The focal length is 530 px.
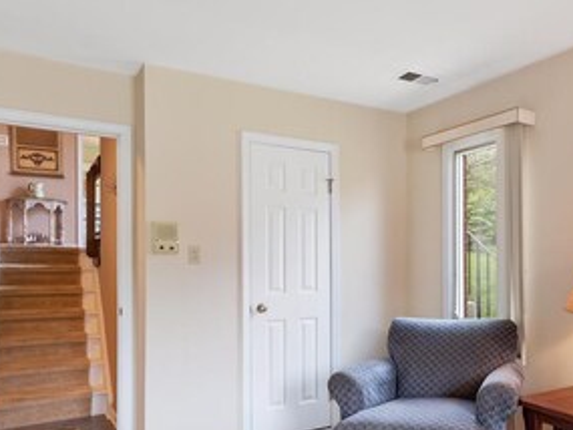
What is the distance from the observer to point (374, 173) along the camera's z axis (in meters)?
3.83

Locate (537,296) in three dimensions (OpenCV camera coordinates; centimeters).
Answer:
(141, 45, 271)

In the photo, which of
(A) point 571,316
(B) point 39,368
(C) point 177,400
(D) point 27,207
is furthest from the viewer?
(D) point 27,207

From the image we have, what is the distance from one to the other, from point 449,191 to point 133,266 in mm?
2043

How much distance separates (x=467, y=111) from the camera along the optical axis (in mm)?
3344

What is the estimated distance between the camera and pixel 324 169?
3684 millimetres

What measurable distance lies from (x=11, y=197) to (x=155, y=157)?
16.7 feet

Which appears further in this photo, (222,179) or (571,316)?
(222,179)

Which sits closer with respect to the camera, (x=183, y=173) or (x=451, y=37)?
(x=451, y=37)

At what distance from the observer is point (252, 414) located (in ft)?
10.8

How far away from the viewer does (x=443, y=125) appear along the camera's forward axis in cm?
356

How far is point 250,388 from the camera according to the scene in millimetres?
3295

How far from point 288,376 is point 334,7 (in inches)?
88.4

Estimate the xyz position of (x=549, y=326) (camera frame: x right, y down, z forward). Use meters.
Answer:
(1.44, 0.61, 2.62)

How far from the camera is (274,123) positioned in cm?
355

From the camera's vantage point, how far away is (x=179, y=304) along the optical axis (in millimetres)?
3186

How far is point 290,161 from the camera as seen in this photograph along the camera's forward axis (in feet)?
11.8

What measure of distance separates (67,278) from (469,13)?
478 centimetres

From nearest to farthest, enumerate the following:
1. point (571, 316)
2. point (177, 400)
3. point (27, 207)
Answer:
point (571, 316) → point (177, 400) → point (27, 207)

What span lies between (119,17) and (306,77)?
110 centimetres

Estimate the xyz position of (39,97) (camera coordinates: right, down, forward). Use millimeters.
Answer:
(-1304, -621, 3234)

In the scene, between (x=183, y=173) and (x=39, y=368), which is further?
(x=39, y=368)

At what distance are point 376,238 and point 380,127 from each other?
82 cm
